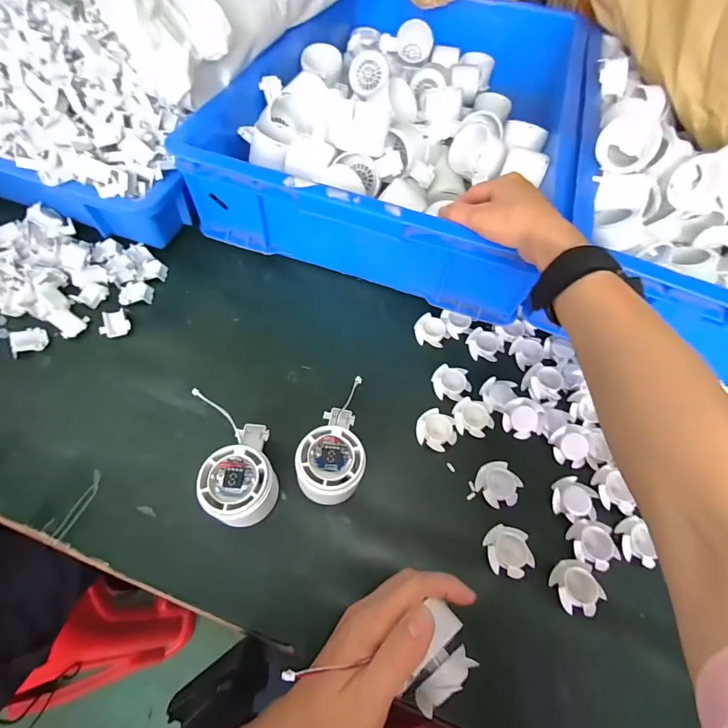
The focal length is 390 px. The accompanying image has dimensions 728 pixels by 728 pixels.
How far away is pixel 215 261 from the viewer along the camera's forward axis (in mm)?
486

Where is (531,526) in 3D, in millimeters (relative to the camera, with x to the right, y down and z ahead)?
(159, 155, 370)

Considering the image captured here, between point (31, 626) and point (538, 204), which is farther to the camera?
point (31, 626)

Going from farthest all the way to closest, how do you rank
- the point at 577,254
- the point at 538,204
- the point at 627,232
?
the point at 627,232
the point at 538,204
the point at 577,254

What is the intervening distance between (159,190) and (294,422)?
30.1cm

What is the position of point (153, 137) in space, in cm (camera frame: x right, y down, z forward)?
(-23.4, -25.2, 43.3)

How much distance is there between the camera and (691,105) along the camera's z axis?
1.480 ft

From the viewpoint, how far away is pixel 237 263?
0.489 m

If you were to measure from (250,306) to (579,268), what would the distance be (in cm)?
34.2

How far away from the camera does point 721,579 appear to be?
0.598ft

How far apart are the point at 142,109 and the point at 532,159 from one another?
1.464 feet

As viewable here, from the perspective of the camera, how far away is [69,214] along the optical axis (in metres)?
0.486

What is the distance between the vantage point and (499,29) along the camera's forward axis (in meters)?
0.670

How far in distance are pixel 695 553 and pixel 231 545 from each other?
1.039ft

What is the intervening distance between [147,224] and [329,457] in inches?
13.51

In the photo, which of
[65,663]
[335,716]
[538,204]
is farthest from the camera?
[65,663]

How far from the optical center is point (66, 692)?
2.273ft

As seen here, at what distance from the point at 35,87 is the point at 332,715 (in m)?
0.595

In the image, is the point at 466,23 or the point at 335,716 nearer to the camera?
the point at 335,716

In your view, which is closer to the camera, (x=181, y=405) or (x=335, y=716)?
(x=335, y=716)

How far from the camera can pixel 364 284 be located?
1.615 feet

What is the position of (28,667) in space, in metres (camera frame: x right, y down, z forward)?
(-0.387, 0.350, 0.450)

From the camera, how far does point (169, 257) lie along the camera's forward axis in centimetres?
48.2
